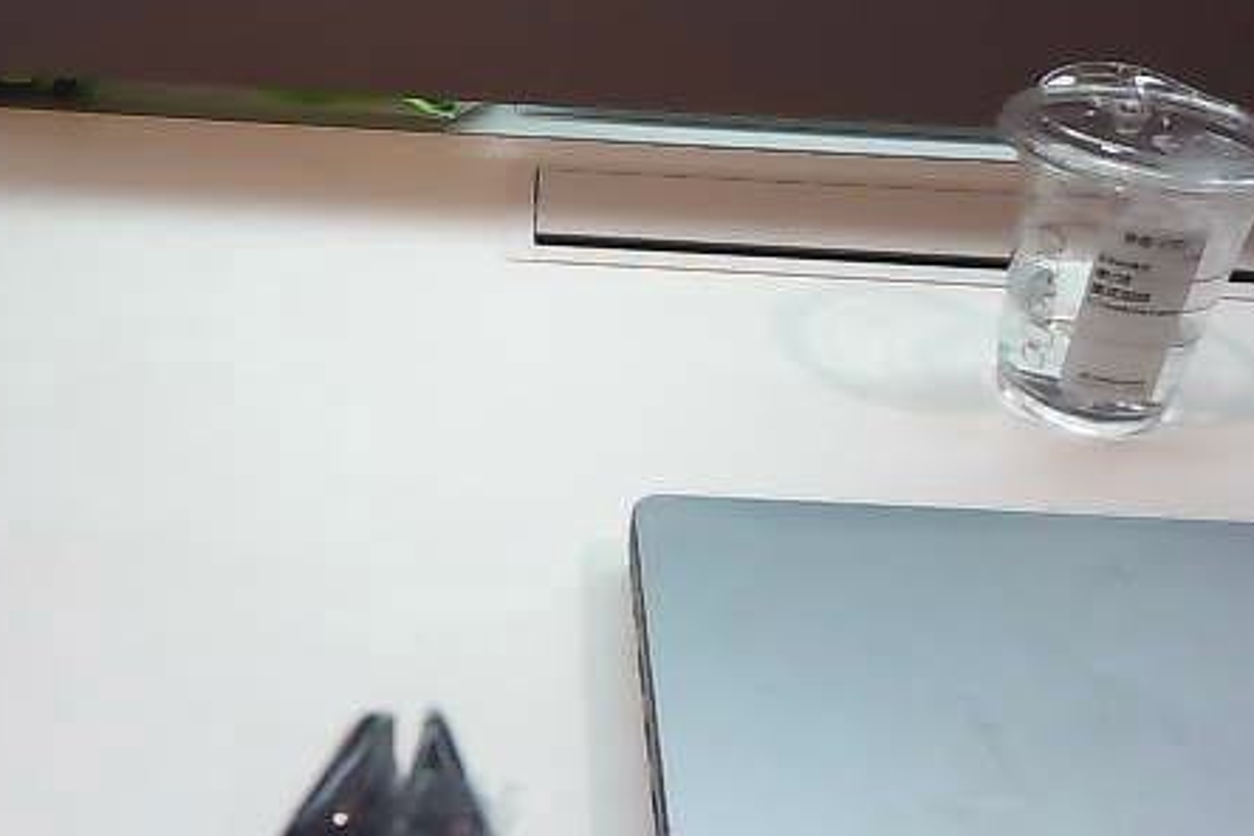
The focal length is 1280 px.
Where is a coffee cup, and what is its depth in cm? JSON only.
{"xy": [1128, 283], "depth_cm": 42.3}
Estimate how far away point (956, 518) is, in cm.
37.2
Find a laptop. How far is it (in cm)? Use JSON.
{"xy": [1018, 701], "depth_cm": 30.9}
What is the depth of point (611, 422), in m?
0.45
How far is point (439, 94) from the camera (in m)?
0.68
